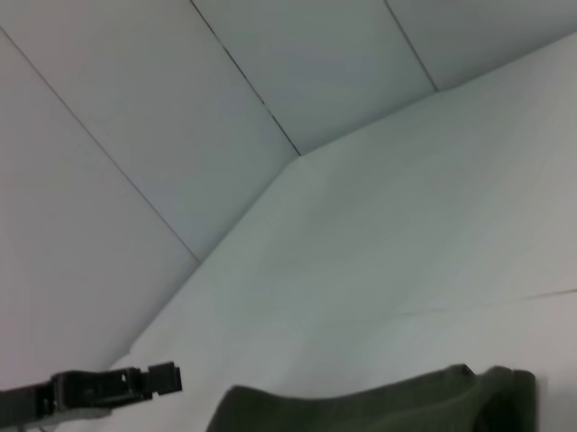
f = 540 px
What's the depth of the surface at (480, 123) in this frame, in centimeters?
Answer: 76.2 centimeters
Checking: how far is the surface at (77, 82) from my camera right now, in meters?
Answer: 0.943 meters
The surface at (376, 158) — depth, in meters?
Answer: 0.928 meters
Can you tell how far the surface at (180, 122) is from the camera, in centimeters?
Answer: 107.5 centimeters
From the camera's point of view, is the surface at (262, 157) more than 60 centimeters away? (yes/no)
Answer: Yes
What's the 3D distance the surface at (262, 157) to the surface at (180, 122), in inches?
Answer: 8.2 inches
